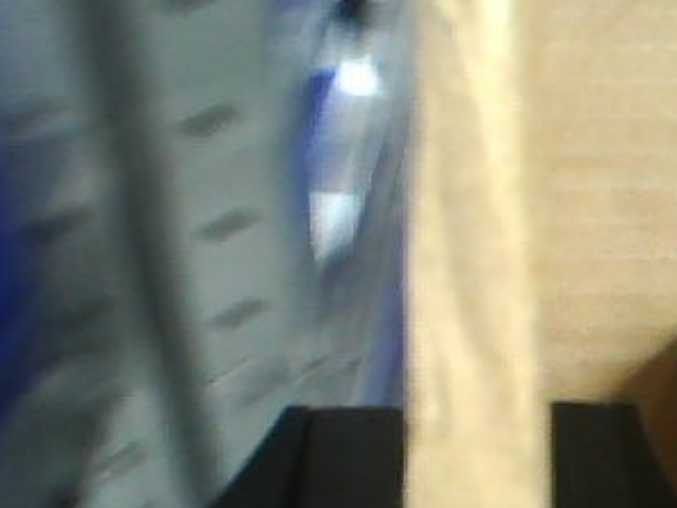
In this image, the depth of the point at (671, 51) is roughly 25.9 cm.
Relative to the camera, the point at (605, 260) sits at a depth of 26.8 cm.
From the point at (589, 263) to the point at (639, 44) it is 5.4 cm.
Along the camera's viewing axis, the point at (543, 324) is 27.6 cm out.
